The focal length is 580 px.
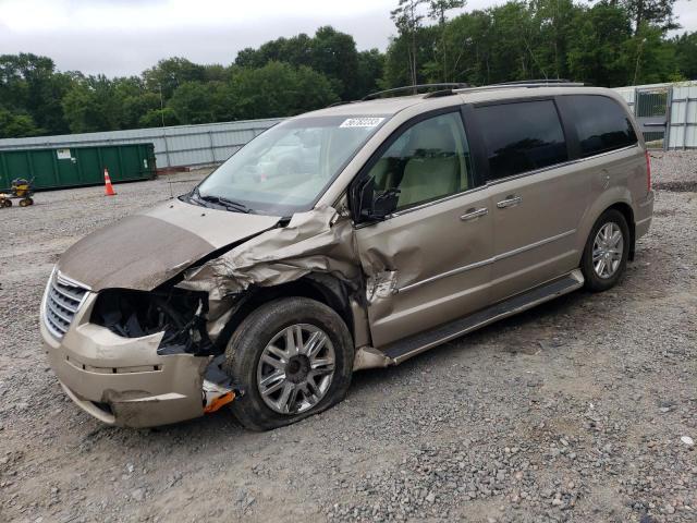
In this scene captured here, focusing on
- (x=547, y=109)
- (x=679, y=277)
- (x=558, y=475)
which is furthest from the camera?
(x=679, y=277)

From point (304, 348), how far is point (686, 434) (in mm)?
2143

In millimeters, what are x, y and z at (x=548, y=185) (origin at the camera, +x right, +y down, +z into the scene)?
(1558, -590, 4492)

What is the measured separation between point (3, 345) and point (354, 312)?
3378mm

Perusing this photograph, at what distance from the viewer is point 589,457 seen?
2.98 m

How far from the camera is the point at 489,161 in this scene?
4199 millimetres

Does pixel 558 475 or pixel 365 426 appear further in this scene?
pixel 365 426

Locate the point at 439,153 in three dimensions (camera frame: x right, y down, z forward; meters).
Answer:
(0.64, -0.76, 4.04)

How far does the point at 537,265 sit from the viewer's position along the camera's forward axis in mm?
4574

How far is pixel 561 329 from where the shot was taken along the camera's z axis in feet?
15.3

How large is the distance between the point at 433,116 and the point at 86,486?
313cm

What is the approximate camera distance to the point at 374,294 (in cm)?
366

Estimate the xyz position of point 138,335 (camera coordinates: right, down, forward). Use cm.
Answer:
(-112, 39, 309)

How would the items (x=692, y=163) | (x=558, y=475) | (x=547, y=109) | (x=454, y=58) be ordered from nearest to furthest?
1. (x=558, y=475)
2. (x=547, y=109)
3. (x=692, y=163)
4. (x=454, y=58)

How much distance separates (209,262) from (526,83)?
328cm

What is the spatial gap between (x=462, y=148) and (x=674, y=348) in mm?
2093

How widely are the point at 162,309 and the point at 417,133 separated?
2035 millimetres

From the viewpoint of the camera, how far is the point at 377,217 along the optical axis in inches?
140

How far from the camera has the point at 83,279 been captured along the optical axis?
129 inches

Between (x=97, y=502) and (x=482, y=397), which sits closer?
(x=97, y=502)

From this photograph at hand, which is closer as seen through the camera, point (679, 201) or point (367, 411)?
point (367, 411)

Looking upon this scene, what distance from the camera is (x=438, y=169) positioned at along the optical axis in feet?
13.2

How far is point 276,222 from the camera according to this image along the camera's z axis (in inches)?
134
